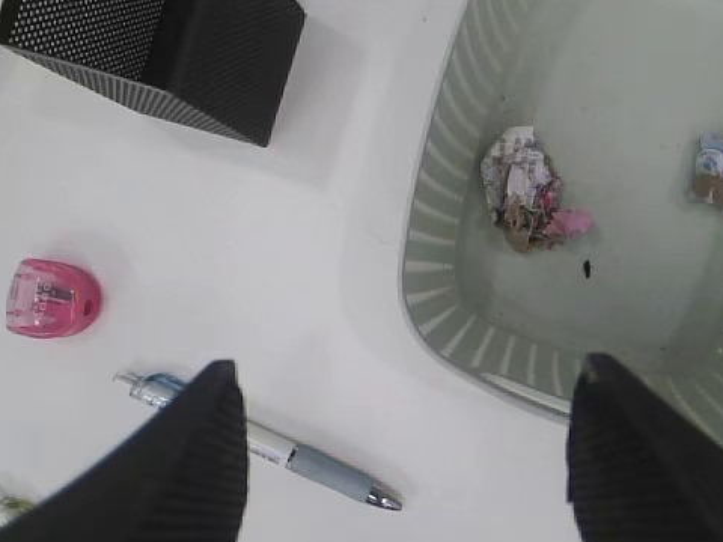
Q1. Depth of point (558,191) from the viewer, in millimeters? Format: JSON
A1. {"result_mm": 339}

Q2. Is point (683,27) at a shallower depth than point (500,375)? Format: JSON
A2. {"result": false}

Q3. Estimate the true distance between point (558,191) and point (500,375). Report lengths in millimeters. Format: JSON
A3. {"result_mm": 109}

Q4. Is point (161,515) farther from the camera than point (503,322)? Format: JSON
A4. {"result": false}

